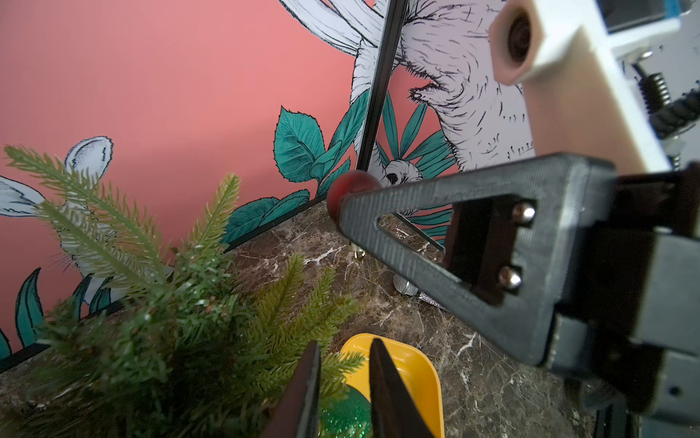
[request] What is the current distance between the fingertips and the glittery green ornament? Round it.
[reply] The distance from the fingertips to the glittery green ornament is 7 centimeters.
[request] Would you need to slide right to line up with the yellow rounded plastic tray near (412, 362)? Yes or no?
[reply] yes
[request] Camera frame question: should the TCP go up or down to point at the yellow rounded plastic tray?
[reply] In image space, the end effector points at the yellow rounded plastic tray after moving down.
